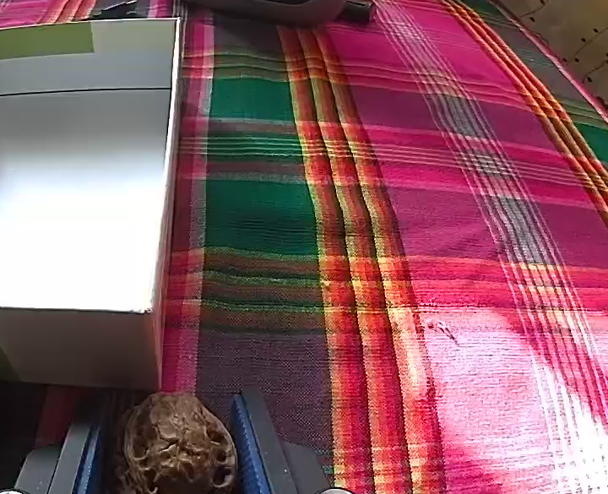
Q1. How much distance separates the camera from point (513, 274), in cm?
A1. The z-distance from the camera to point (513, 274) is 17.7 cm.

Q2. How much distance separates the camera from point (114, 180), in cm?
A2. The z-distance from the camera to point (114, 180) is 17.2 cm.

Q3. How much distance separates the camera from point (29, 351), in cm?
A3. The z-distance from the camera to point (29, 351) is 10.6 cm.

